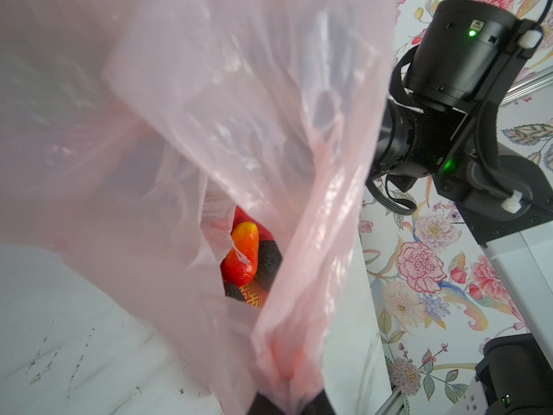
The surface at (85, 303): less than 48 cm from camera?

Yep

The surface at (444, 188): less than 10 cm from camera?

Nope

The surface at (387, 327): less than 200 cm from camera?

Yep

